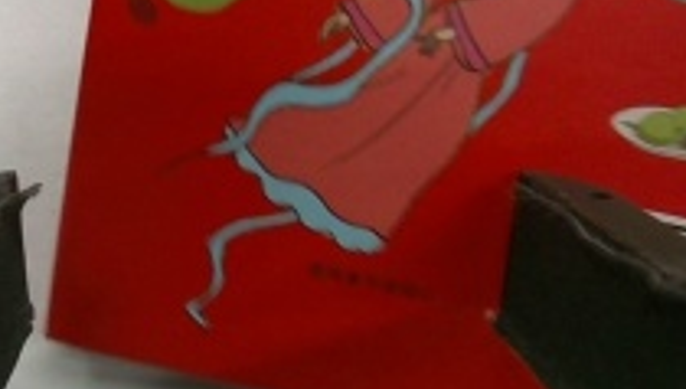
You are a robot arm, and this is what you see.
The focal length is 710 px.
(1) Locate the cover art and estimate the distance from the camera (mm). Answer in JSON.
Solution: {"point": [432, 17], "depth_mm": 106}
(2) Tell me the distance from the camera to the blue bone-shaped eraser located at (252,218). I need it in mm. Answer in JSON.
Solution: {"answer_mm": null}
